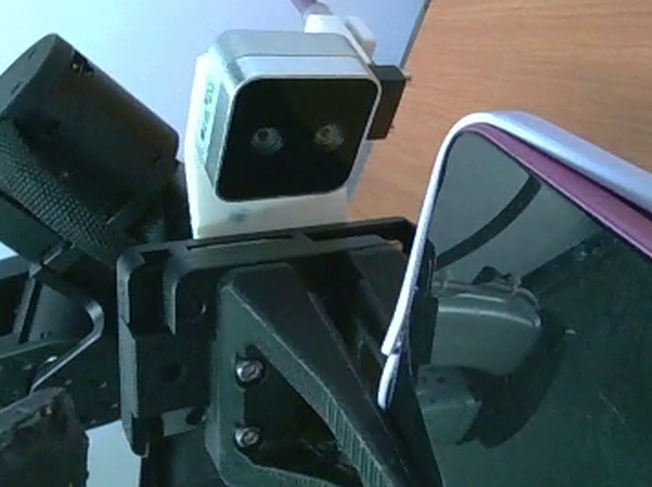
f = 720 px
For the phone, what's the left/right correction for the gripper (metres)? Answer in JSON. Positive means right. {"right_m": 0.027}
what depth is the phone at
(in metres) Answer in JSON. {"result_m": 0.106}
